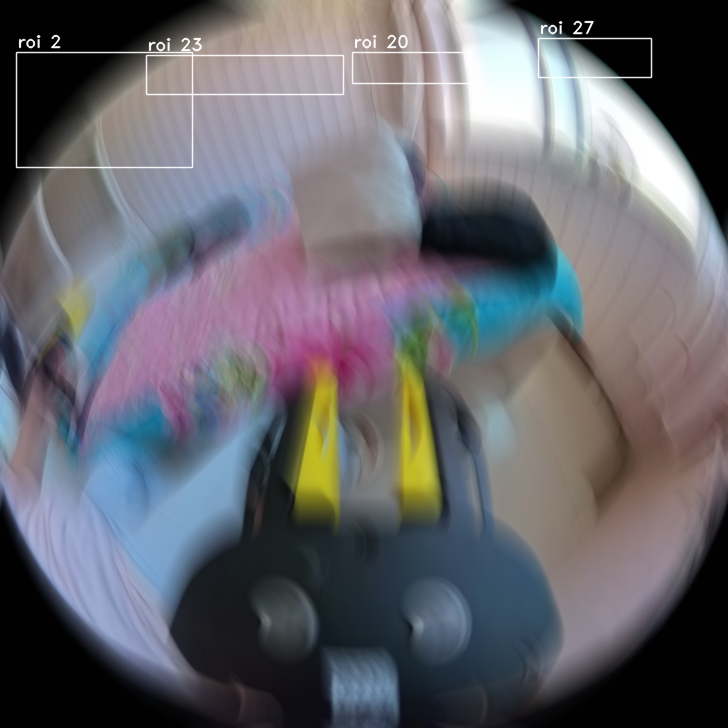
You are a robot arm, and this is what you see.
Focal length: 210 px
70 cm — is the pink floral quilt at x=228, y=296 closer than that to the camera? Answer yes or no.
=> yes
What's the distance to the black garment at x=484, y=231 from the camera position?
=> By my estimate, the black garment at x=484, y=231 is 38.8 cm from the camera.
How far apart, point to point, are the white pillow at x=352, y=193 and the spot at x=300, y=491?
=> The 3D distance between the white pillow at x=352, y=193 and the spot at x=300, y=491 comes to 54.3 cm.
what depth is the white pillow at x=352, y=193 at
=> Measured from the camera, the white pillow at x=352, y=193 is 38.0 cm away.
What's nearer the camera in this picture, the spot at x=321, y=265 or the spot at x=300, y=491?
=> When the spot at x=321, y=265 and the spot at x=300, y=491 are compared by distance to the camera, the closer is the spot at x=300, y=491.
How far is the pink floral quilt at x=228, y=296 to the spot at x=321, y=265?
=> The actual distance between the pink floral quilt at x=228, y=296 and the spot at x=321, y=265 is close to 28.5 cm.
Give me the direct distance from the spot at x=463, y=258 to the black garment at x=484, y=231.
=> From the spot at x=463, y=258 to the black garment at x=484, y=231 it is 8.9 cm.
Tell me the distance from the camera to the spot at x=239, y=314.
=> The spot at x=239, y=314 is at a depth of 45.8 cm.
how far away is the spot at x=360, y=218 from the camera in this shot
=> Looking through the camera, the spot at x=360, y=218 is about 41.1 cm away.
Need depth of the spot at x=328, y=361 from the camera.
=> From the viewpoint of this photo, the spot at x=328, y=361 is 41.0 cm away.
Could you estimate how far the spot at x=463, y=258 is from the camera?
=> Relative to the camera, the spot at x=463, y=258 sits at a depth of 42.9 cm.
